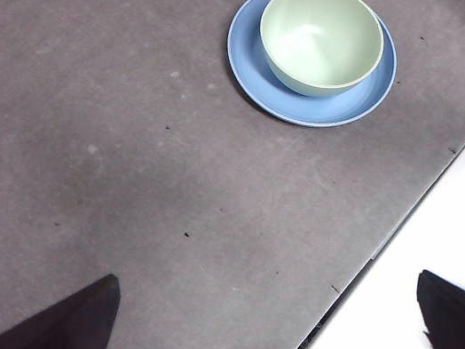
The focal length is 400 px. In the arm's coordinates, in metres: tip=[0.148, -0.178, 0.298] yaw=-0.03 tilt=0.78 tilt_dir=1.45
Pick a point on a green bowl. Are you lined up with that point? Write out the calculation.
Green bowl: at (322, 37)
Spot straight below the gripper: (247, 339)
Gap right in the image ≈ 0.087 m
Gap up in the image ≈ 0.346 m
Image right, in the arm's axes = (cos(yaw), sin(yaw)) = (cos(-0.03), sin(-0.03)) = (1.000, -0.030)
Image up, in the arm's axes = (-sin(yaw), cos(yaw)) = (0.030, 1.000)
Move = gap right * image right + gap up * image up = 0.087 * (1.000, -0.030) + 0.346 * (0.030, 1.000) = (0.097, 0.343) m
Target = tip + move = (0.148, -0.178) + (0.097, 0.343) = (0.245, 0.165) m
Distance to move = sqrt(0.097^2 + 0.343^2) = 0.356 m
Lined up (within 0.02 m)? 0.356 >= 0.02, so no
